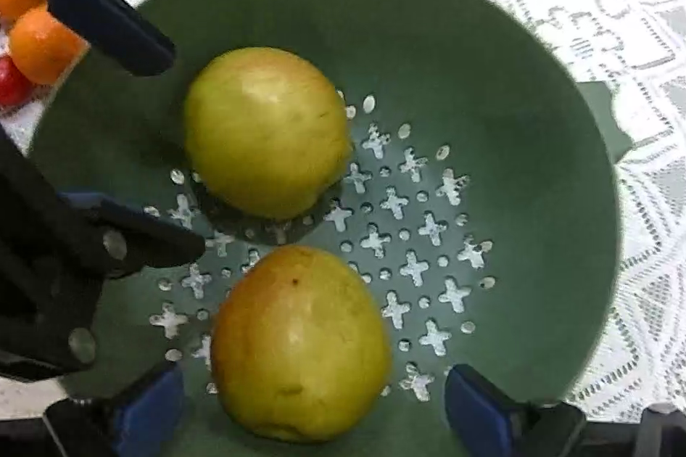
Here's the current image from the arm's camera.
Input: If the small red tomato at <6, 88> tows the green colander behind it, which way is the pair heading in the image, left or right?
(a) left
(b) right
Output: a
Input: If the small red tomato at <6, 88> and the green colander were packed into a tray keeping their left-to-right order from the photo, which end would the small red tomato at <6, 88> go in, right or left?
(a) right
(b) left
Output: b
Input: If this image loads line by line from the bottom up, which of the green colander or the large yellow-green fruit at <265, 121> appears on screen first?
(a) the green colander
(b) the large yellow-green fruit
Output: a
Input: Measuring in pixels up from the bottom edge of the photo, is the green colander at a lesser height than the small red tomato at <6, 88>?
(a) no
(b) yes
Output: b
